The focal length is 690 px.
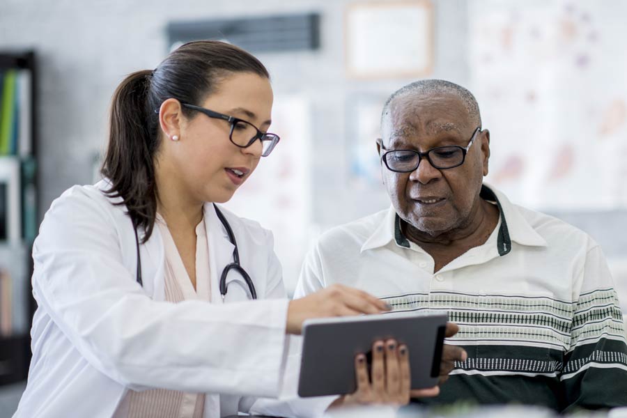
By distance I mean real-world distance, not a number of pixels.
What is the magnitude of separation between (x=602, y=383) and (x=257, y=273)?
813 mm

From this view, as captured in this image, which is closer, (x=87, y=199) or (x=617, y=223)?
(x=87, y=199)

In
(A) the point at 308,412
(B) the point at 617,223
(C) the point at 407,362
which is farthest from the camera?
(B) the point at 617,223

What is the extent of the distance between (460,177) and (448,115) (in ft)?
0.51

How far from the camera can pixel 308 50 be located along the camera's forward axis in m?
3.53

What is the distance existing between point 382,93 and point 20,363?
2314 mm

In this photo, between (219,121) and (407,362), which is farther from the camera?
(219,121)

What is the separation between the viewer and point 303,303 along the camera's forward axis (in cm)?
116

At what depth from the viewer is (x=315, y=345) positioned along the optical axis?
109 centimetres

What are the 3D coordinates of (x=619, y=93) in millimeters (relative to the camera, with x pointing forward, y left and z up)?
(3215, -1422, 536)

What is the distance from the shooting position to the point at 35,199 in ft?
12.3

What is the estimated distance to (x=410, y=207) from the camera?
5.67 ft

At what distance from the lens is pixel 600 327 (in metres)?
1.63

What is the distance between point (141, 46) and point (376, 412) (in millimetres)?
3150

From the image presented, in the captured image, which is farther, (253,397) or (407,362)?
(253,397)

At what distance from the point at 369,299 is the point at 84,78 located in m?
3.09

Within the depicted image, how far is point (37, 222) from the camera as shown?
380cm

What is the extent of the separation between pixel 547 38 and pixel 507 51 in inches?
7.5

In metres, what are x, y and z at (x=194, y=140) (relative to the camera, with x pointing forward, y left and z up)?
(1.43, 0.25, 0.14)

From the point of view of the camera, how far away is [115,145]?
1.53 metres

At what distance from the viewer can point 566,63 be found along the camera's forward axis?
3260 millimetres

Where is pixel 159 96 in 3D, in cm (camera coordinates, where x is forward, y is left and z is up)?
(150, 33, 24)

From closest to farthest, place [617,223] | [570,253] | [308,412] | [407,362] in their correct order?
[407,362]
[308,412]
[570,253]
[617,223]
